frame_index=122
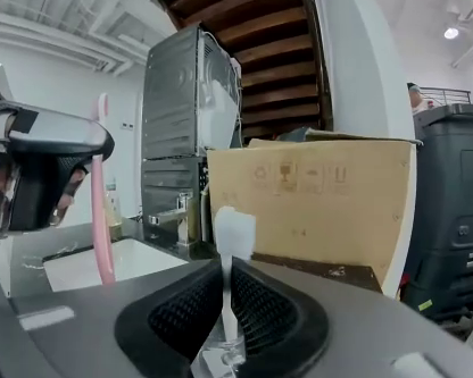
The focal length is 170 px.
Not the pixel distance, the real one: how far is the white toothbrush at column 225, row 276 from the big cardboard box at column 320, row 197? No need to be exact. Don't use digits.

Three hundred thirty-nine millimetres.

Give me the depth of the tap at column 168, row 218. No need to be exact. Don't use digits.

Four hundred forty-four millimetres.

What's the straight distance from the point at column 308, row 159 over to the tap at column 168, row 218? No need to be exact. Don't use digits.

Three hundred eighty-two millimetres.

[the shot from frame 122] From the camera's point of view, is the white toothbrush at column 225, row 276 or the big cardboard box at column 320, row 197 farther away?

The big cardboard box.

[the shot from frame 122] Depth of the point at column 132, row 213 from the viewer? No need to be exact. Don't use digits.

Two thousand five hundred two millimetres.

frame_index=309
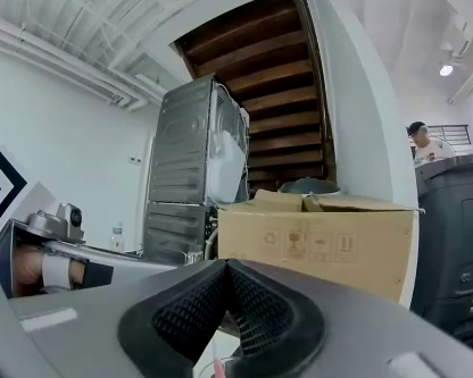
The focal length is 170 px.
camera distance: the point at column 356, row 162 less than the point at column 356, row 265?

No.

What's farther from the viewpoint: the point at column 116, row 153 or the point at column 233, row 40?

The point at column 116, row 153.

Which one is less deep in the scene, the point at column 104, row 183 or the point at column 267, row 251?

The point at column 267, row 251.

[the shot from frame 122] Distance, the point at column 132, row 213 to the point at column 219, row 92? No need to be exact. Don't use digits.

Two thousand four hundred twenty-seven millimetres.

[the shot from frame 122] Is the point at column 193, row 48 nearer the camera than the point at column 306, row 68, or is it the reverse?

The point at column 193, row 48.

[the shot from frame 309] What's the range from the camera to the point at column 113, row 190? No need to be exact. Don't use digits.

Two thousand one hundred eighty-two millimetres.

